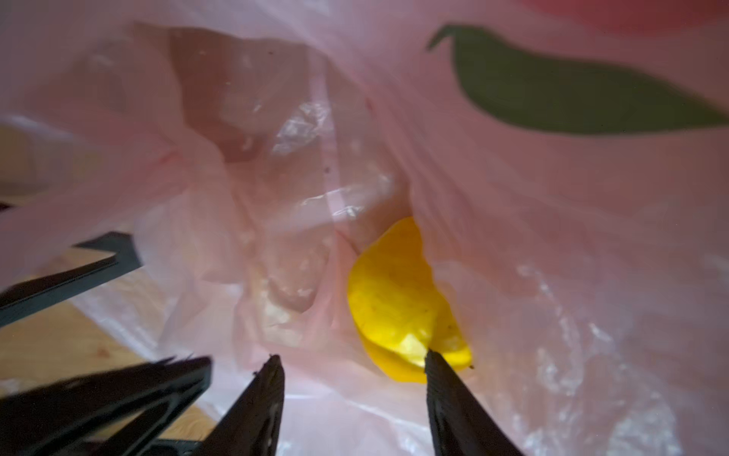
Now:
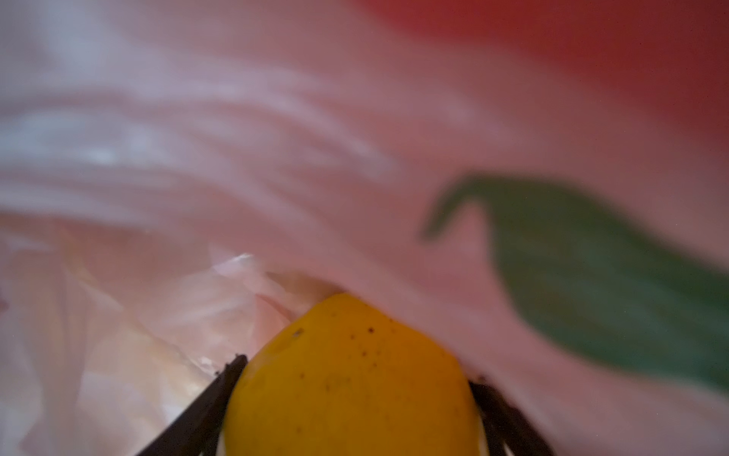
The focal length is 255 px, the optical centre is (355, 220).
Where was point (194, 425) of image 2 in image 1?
on the gripper
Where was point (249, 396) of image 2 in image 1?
moved
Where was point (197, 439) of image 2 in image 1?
on the gripper
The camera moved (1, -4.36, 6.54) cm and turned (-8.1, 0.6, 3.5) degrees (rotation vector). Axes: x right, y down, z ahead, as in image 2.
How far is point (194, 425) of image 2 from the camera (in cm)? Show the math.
Same point in image 1: it moves with the camera, so can't triangulate
Depth ≈ 5.8 cm
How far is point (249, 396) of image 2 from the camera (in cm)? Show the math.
Same point in image 1: it moved, so can't triangulate
Depth ≈ 6.3 cm
